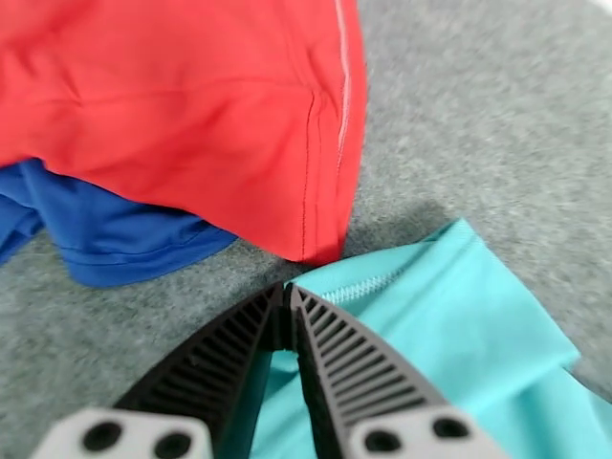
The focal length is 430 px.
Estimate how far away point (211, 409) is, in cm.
8.2
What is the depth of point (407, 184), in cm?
23.9
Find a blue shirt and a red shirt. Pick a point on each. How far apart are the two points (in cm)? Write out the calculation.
Blue shirt: pixel (116, 244), depth ≈ 19.1 cm
Red shirt: pixel (190, 105), depth ≈ 19.9 cm
Gap across the image ≈ 7.0 cm
Depth gap = 19.9 - 19.1 = 0.8 cm
Total distance = sqrt(gap across the image^2 + depth gap^2) = sqrt(7.0^2 + 0.8^2) = 7.0 cm
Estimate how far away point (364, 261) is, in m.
0.19
